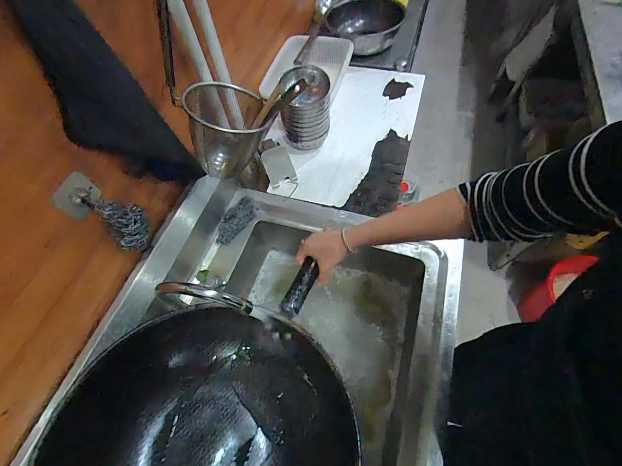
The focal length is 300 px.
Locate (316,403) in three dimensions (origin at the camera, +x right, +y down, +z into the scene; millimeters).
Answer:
(10, 268, 463)

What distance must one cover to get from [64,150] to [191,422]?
16.04 inches

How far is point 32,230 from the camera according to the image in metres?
0.388

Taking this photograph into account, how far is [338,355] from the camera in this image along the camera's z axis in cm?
71.1

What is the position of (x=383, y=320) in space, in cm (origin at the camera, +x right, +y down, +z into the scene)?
(18.4, 22.1, 74.5)

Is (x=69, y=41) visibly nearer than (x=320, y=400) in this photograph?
Yes

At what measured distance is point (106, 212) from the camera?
43.4 cm

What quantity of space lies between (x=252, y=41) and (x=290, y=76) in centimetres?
56.6

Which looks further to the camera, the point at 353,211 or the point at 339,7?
the point at 339,7

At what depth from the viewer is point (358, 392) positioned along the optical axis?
66.7 cm

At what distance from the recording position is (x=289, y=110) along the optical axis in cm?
66.8

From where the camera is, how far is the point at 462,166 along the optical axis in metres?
1.639

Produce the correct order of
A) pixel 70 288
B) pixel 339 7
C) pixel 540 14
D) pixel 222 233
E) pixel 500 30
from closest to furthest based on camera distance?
pixel 70 288 → pixel 222 233 → pixel 339 7 → pixel 540 14 → pixel 500 30

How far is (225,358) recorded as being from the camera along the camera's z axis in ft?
1.540

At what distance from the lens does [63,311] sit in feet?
1.434

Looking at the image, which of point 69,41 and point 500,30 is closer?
point 69,41

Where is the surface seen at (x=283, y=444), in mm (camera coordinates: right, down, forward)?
(-40, 306, 428)

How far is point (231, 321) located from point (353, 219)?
0.350m

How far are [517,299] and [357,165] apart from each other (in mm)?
1021

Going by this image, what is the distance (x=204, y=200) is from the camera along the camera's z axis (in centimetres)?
66.7

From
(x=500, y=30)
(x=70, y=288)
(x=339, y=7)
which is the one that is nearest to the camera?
(x=70, y=288)

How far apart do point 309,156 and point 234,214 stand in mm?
246

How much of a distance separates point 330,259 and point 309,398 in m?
0.223
